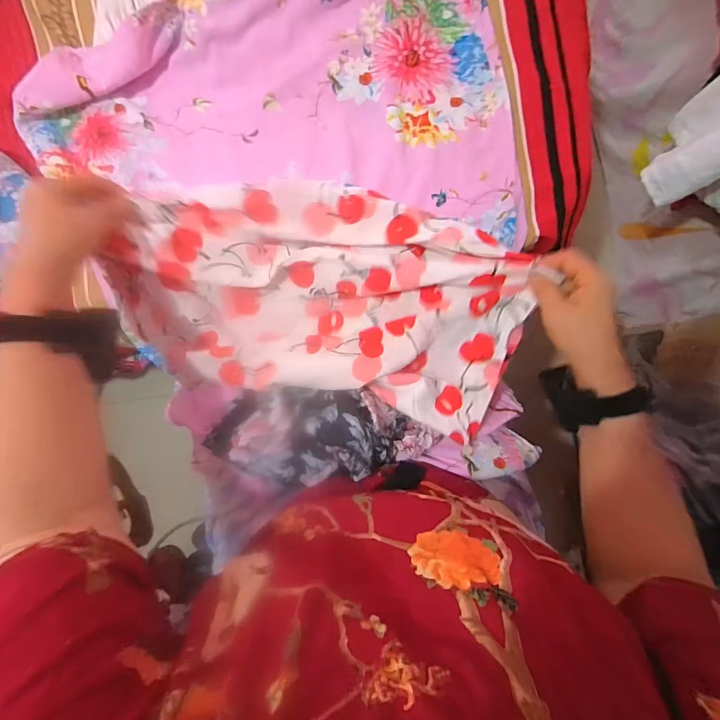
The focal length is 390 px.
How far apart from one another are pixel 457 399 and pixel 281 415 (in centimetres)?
19.6

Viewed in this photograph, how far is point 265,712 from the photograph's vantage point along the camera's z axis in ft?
0.661

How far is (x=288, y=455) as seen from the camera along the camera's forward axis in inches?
16.15

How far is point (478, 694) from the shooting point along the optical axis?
212 mm

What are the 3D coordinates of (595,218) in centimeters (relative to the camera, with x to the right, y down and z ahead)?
(55.4, -33.3, 92.1)

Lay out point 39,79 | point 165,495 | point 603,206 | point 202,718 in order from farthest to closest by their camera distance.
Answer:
point 165,495 → point 603,206 → point 39,79 → point 202,718

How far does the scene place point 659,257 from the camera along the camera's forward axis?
789mm

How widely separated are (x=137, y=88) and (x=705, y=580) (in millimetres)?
786

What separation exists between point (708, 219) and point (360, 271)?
66.2 centimetres

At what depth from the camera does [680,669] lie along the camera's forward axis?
0.724 ft

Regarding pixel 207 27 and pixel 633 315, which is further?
pixel 633 315

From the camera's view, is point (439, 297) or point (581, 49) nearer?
point (439, 297)

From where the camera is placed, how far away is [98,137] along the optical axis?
48.9 cm

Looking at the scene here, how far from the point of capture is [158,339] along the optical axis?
0.461 meters

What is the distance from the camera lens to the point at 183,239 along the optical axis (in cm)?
41.8

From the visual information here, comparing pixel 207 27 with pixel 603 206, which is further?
pixel 603 206

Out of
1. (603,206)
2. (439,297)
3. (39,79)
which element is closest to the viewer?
(439,297)

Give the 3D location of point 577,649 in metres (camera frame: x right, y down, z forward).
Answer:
(0.126, 0.168, 0.228)

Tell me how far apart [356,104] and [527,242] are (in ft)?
0.874

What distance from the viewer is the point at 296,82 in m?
0.486

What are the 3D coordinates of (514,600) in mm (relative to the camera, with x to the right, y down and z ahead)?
(103, 160, 261)

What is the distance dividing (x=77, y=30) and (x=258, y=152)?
0.274 metres

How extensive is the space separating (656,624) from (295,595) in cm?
24.3
